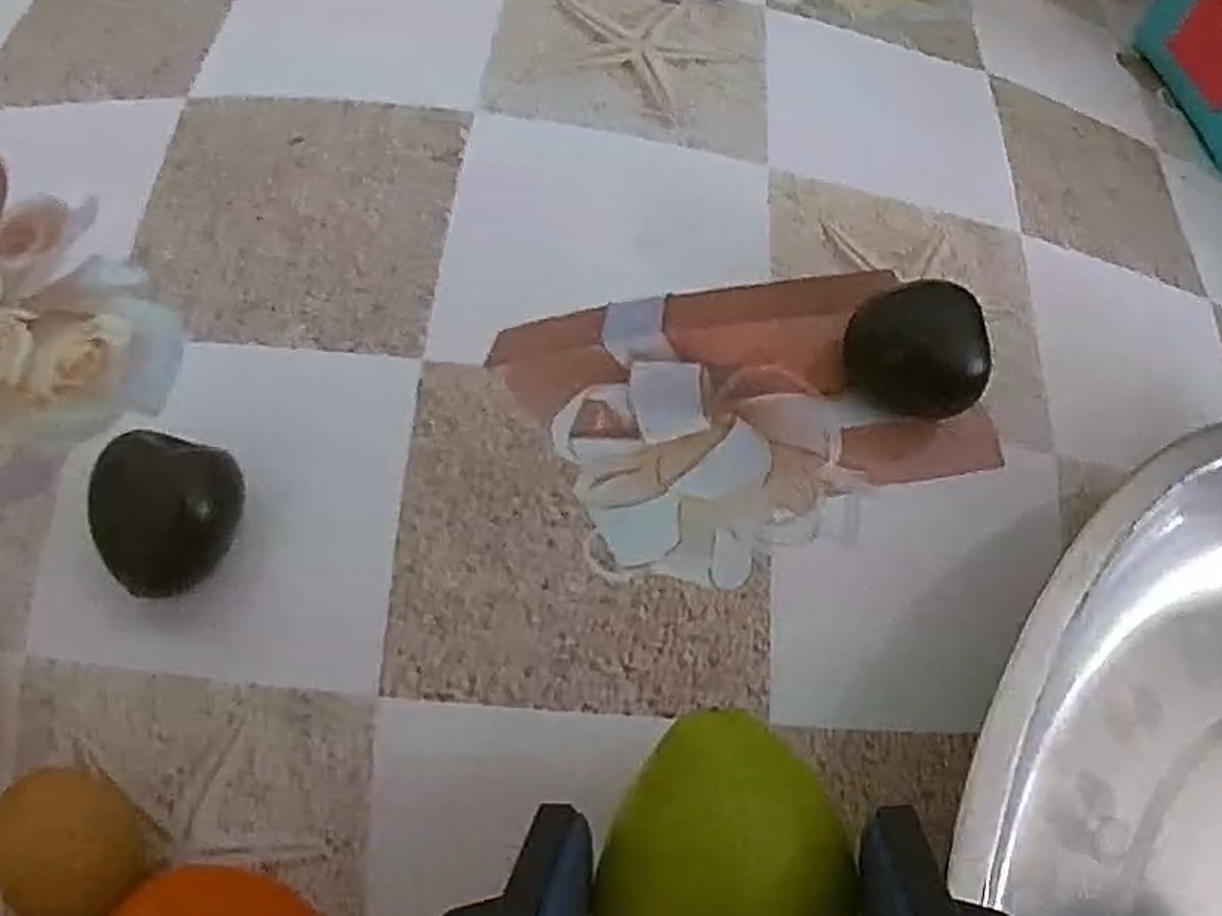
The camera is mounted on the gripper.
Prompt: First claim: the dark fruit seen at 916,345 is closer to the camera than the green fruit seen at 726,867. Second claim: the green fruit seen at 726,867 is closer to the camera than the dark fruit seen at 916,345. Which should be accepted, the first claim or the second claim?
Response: the second claim

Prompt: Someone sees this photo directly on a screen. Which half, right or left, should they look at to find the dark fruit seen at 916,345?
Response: right

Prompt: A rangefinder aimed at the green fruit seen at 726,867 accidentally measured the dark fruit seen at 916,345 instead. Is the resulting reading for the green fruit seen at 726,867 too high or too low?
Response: too high

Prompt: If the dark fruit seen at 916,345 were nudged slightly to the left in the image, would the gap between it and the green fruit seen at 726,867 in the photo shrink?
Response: yes

